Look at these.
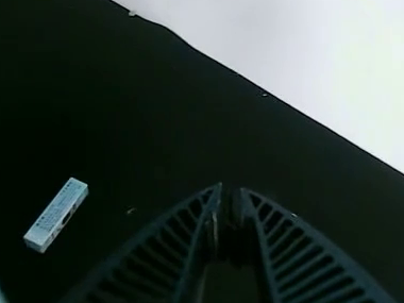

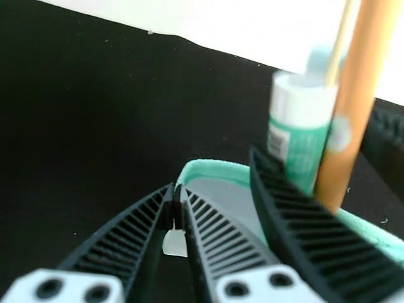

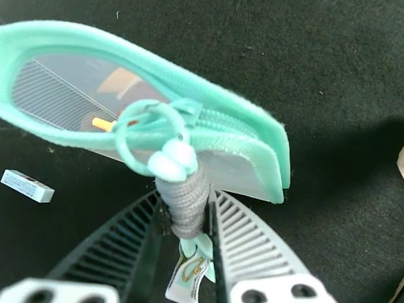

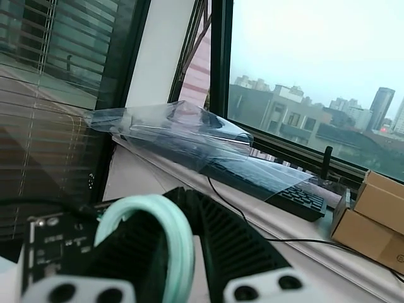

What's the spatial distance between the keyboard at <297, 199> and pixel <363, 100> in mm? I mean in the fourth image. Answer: Just about 329 millimetres.
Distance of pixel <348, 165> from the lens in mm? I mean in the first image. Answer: I'd say 495 millimetres.
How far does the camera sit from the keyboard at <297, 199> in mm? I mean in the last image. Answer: Maybe 501 millimetres.
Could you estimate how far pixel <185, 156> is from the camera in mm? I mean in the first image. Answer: Close to 480 millimetres.
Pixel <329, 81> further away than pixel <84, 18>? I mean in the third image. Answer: no
